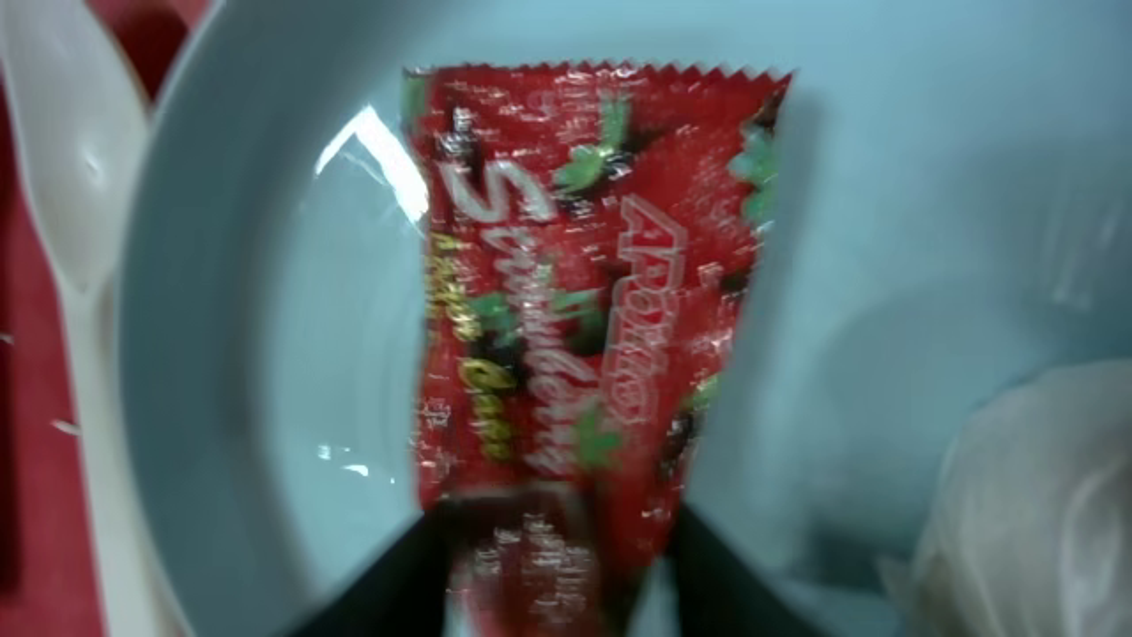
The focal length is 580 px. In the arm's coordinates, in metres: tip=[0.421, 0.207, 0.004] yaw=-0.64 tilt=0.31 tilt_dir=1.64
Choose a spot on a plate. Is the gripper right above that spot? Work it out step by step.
Plate: pixel (941, 285)
Spot straight below the gripper: (559, 527)
Offset right in the picture ~ 0.055 m
Offset up in the picture ~ 0.042 m
Picture right, in the arm's axes = (cos(yaw), sin(yaw)) = (cos(-0.64), sin(-0.64)) = (0.802, -0.597)
Picture up, in the arm's axes = (-sin(yaw), cos(yaw)) = (0.597, 0.802)
Move = offset right * picture right + offset up * picture up = 0.055 * (0.802, -0.597) + 0.042 * (0.597, 0.802) = (0.069, 0.001) m
Target = tip + move = (0.421, 0.207) + (0.069, 0.001) = (0.490, 0.208) m
Length of the move = sqrt(0.069**2 + 0.001**2) = 0.069 m
Lined up (within 0.02 m)? 0.069 >= 0.02, so no
